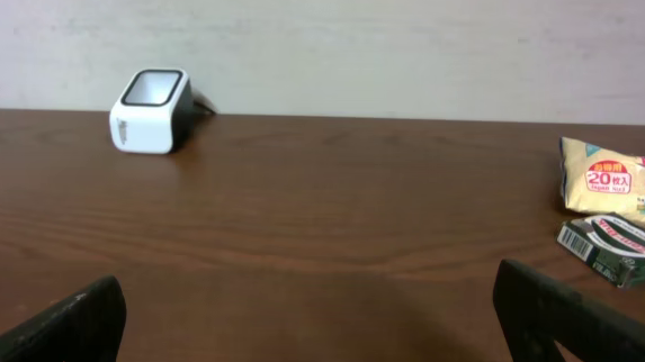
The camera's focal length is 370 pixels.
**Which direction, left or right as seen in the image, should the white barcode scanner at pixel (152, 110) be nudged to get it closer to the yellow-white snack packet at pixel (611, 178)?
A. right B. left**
A

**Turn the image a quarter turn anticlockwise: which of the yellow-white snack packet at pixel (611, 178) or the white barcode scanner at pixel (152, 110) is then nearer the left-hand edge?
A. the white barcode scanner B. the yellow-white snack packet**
A

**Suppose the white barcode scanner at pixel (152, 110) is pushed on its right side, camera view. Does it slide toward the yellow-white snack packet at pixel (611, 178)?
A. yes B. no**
B

